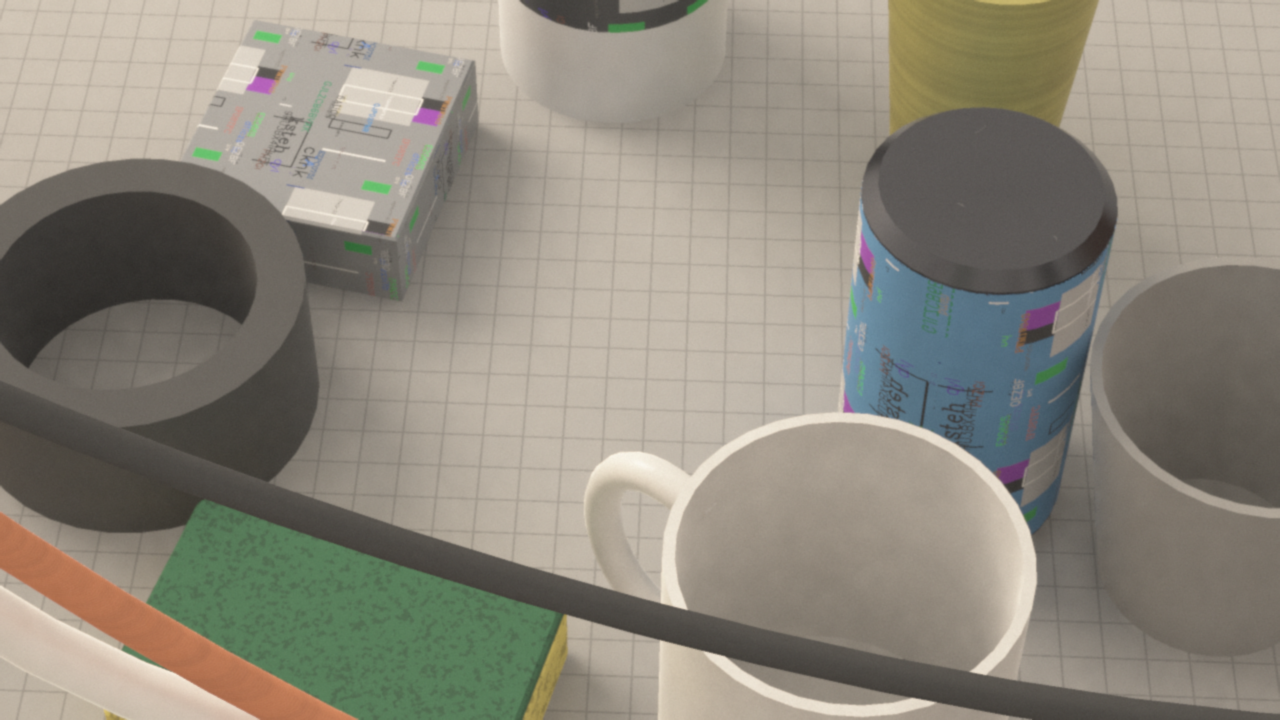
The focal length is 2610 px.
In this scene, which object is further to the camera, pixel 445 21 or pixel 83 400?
pixel 445 21

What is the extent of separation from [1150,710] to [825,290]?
429mm

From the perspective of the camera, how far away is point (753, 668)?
71.5 cm

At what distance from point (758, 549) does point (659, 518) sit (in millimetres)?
74

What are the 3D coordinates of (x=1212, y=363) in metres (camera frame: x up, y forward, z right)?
(-0.001, 0.730, 0.160)

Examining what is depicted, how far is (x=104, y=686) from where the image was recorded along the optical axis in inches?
16.86

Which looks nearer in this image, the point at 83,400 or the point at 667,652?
the point at 667,652

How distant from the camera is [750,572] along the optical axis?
690 mm

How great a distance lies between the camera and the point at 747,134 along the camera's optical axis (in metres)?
0.854

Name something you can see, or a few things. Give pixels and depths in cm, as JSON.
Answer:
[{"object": "can", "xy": [980, 289], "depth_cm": 65.2}]

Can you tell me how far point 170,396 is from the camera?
2.356ft

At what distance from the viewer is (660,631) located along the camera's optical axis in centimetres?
39.1

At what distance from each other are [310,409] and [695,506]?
0.561 ft

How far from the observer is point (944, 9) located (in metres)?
0.740

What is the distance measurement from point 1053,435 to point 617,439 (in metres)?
0.134

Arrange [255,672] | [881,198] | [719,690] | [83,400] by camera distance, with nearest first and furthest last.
[255,672] → [719,690] → [881,198] → [83,400]

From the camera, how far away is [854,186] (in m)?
0.839

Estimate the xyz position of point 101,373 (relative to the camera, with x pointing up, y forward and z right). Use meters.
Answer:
(-0.004, 0.786, -0.162)
